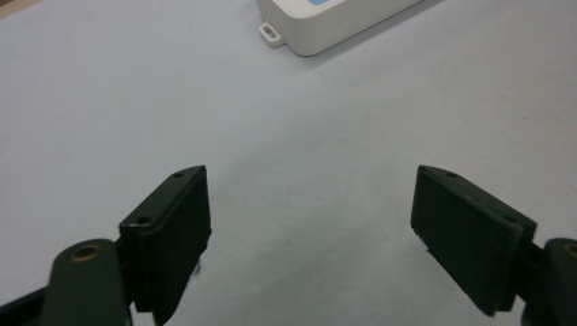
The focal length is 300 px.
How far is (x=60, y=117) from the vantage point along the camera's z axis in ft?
0.652

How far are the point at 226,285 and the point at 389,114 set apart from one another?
118mm

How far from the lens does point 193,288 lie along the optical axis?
129 millimetres

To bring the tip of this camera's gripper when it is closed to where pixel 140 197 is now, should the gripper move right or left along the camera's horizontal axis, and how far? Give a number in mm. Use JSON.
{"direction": "left", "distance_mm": 88}

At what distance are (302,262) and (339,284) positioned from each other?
0.69 inches

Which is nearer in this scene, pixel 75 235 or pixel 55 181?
pixel 75 235

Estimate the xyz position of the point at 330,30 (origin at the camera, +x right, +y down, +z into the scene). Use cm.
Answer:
(2.5, -7.9, 17.6)

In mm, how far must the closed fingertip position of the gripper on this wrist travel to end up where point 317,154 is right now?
42

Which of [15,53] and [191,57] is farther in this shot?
[15,53]

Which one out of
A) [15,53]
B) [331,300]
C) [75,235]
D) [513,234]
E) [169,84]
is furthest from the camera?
[15,53]

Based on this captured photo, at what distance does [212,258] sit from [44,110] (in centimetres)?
17.4

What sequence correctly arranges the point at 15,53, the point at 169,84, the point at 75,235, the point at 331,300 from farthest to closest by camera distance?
the point at 15,53, the point at 169,84, the point at 75,235, the point at 331,300

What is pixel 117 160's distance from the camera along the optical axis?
0.563 ft

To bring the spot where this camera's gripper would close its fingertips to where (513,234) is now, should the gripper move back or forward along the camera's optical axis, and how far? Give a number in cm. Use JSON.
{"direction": "back", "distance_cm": 5.2}

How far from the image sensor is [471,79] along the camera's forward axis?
0.162 metres

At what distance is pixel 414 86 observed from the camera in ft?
0.544

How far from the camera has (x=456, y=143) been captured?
14.4cm

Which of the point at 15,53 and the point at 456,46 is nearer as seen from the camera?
the point at 456,46

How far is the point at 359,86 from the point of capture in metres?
0.172

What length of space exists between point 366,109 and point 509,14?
115 millimetres

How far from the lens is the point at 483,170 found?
135 mm

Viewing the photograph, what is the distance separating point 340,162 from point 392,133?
31 mm

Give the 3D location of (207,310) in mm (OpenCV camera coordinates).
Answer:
(-34, 62, 123)

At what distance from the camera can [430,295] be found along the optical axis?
4.48 inches

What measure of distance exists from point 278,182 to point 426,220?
7.6cm

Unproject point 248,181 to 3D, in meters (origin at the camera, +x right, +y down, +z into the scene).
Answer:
(-0.021, 0.009, 0.152)

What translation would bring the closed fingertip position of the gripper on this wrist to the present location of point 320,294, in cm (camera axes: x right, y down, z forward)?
(0.3, 4.6, 0.7)
